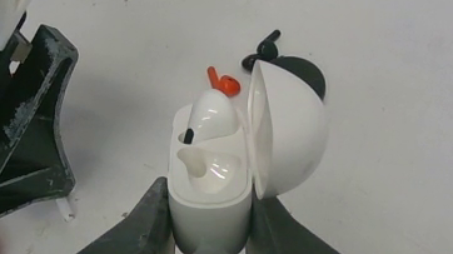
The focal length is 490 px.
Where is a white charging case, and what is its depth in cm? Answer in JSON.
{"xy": [269, 150], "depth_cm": 10.9}
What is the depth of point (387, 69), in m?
0.35
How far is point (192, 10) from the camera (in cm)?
40.7
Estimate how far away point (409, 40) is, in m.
0.36
